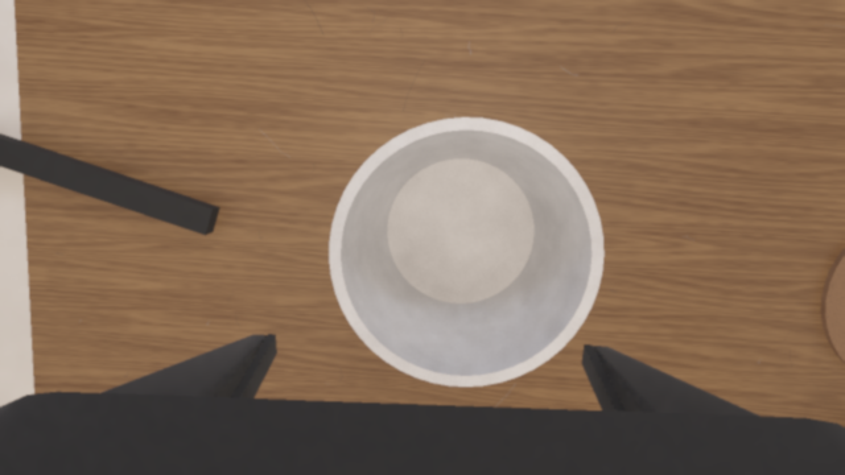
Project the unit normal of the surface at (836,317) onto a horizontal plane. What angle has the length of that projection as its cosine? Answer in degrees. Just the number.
90
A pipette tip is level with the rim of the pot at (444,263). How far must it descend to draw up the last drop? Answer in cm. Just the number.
6.7
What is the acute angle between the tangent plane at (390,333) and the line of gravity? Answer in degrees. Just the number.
7
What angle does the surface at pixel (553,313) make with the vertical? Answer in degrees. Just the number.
8
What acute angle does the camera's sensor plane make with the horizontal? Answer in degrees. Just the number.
10
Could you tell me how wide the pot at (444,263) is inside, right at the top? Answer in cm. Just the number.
10.4
